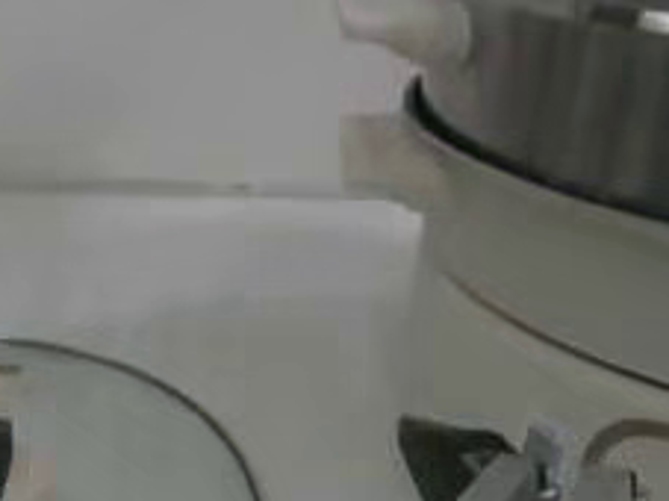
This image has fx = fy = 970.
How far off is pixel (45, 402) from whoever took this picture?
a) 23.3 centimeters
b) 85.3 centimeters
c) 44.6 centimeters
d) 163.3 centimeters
c)

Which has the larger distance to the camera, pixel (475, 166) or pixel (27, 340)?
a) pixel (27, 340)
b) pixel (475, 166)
a)

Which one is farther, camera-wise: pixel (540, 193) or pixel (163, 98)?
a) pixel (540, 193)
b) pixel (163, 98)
b)

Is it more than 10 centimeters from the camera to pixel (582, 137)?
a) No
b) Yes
b)

